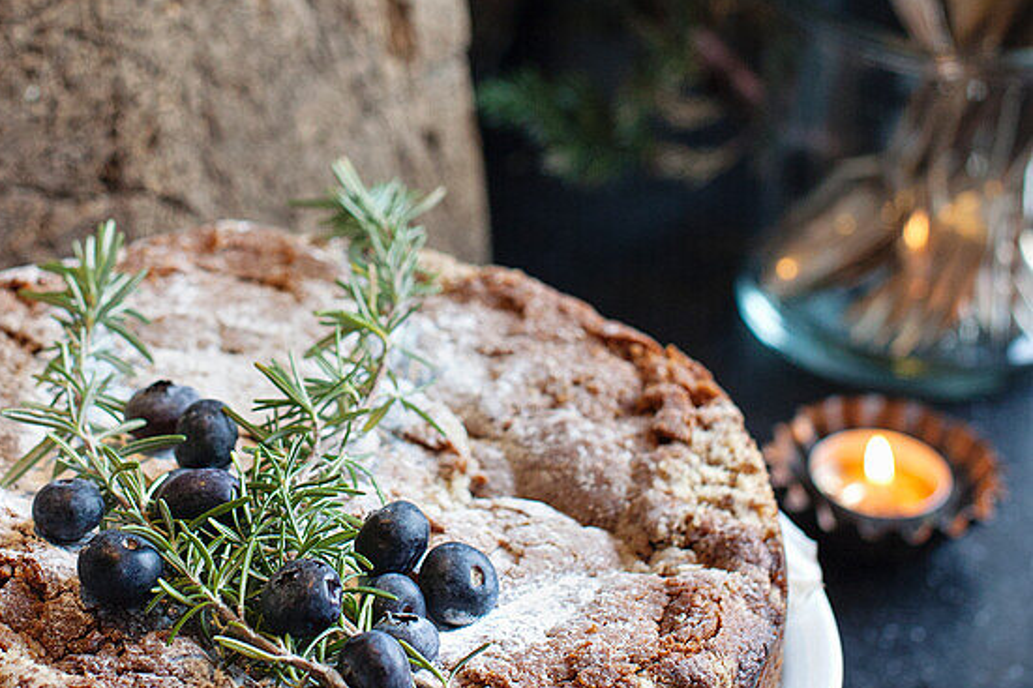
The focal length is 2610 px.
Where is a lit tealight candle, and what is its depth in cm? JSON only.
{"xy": [882, 473], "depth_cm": 75.4}
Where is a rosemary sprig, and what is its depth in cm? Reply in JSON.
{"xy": [278, 435], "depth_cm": 57.7}
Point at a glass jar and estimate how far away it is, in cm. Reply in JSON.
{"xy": [891, 188], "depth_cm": 82.6}
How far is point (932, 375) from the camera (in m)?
0.811
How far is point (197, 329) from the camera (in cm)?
63.9
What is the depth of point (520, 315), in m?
0.648
